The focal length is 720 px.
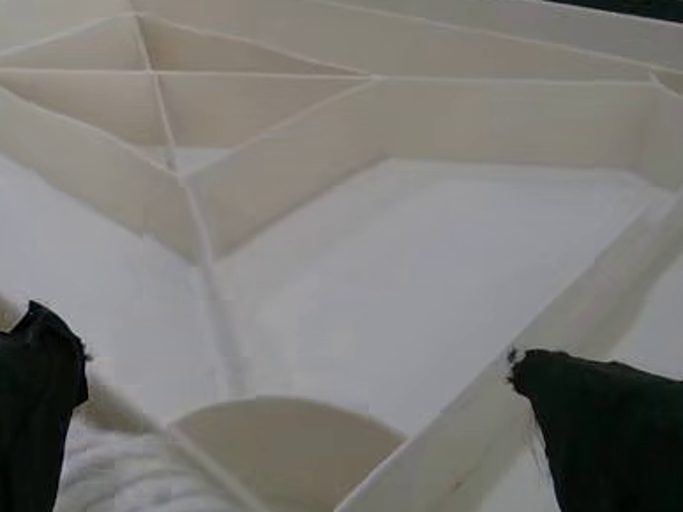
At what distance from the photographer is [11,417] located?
7.5 centimetres

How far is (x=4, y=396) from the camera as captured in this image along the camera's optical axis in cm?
7.4

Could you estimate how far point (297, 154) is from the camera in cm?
25.2

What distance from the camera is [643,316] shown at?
18.8 cm

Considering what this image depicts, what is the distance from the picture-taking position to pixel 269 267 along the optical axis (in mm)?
224

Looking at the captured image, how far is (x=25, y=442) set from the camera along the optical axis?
79 mm

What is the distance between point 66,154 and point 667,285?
0.207m

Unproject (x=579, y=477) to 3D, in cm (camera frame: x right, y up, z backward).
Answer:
(2.9, -2.7, -9.0)

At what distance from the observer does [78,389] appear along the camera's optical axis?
9.9 centimetres

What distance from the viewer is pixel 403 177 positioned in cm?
26.9

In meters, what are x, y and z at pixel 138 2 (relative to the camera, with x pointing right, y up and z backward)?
(-0.131, 0.164, -0.457)

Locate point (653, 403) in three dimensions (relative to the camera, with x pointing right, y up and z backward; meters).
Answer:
(0.032, -0.015, -0.079)

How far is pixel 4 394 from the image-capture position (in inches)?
2.90
